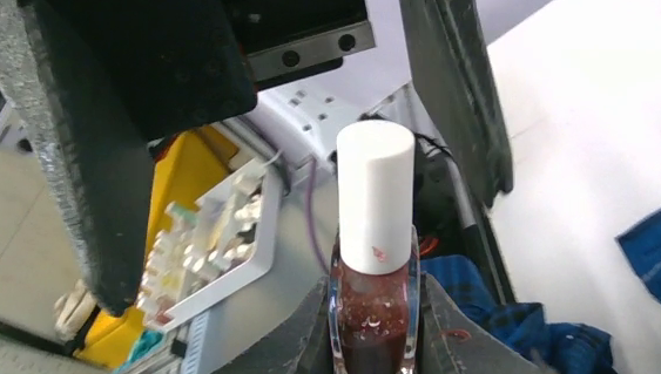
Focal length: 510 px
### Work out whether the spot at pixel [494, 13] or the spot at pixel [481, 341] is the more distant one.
spot at pixel [494, 13]

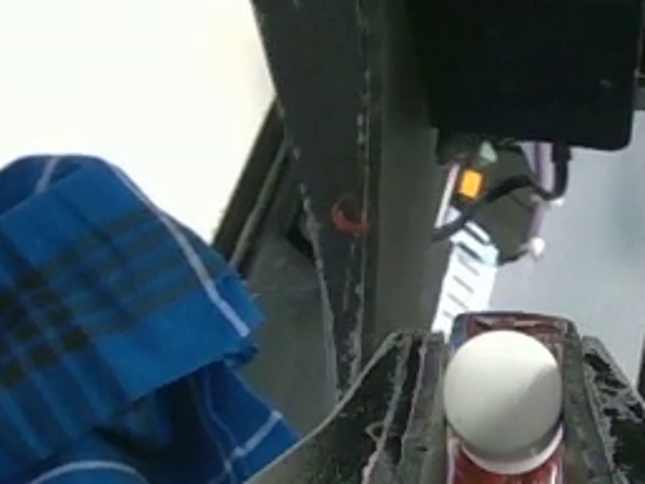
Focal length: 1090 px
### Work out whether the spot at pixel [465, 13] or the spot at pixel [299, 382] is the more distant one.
spot at pixel [299, 382]

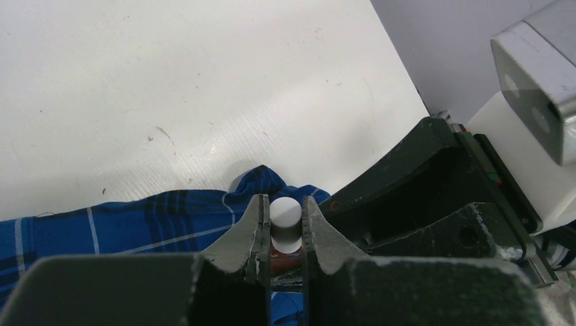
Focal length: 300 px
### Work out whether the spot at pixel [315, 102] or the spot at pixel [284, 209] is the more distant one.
spot at pixel [315, 102]

